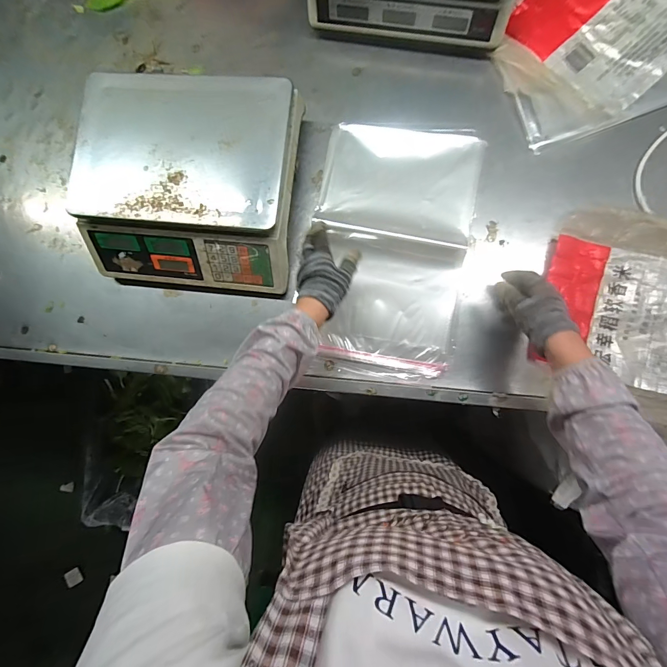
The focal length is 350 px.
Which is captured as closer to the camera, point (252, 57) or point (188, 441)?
point (188, 441)

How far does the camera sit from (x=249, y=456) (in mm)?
375

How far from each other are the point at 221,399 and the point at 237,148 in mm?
368

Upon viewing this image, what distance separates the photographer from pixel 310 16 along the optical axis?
581mm

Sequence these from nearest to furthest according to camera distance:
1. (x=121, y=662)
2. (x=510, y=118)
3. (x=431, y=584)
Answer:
(x=121, y=662) < (x=431, y=584) < (x=510, y=118)

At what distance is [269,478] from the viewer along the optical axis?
120.3 cm

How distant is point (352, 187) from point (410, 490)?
47.5 centimetres

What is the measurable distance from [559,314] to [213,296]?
51.6cm

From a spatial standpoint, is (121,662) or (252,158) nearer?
(121,662)

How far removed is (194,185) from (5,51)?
0.585 m

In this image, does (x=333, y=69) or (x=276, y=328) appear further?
(x=333, y=69)

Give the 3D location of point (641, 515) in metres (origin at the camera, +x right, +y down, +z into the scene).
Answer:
(0.287, 0.170, 0.326)

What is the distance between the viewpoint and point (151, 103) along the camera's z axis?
51.4 cm

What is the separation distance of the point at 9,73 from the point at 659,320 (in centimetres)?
122.7

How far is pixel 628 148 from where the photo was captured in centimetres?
54.6

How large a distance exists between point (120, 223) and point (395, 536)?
0.557 metres

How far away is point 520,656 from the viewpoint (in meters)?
0.199

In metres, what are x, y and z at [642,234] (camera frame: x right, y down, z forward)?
(0.464, -0.148, 0.524)

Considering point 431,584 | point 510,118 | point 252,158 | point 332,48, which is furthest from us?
point 332,48

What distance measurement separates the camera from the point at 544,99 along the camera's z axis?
560mm

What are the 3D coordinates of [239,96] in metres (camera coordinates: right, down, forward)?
(-0.136, -0.345, 0.507)

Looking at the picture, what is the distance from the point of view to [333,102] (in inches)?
23.77

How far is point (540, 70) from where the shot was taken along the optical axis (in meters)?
0.543
